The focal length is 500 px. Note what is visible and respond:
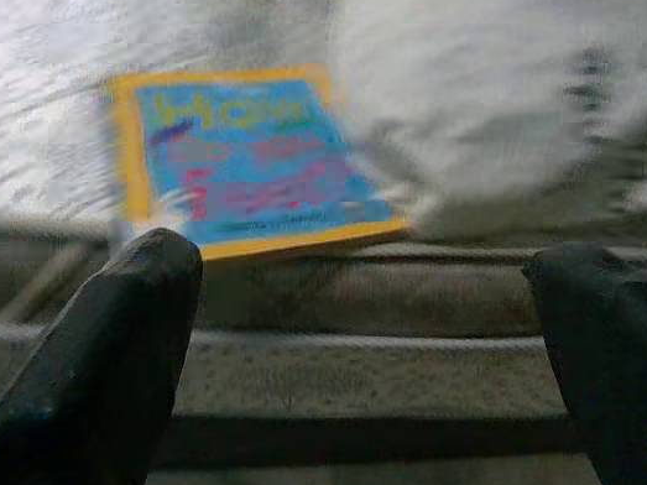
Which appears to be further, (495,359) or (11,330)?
(495,359)

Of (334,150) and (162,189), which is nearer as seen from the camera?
(162,189)

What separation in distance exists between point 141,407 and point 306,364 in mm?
319

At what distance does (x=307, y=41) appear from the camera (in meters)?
0.50

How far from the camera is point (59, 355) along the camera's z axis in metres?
0.06

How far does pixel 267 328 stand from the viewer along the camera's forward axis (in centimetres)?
34.4

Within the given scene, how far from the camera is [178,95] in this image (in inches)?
15.45

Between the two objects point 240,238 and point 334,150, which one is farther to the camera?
point 334,150

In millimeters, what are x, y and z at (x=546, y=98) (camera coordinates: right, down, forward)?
(127, -82, 285)

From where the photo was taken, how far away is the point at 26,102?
38.2cm

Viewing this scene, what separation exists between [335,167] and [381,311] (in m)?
0.11

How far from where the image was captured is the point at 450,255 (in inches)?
12.80

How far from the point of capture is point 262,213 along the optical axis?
1.063 ft

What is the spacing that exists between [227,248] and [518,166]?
0.584ft

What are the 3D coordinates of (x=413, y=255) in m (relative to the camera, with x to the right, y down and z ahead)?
(0.059, 0.008, 0.327)

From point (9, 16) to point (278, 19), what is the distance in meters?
0.25

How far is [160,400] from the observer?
0.257 ft
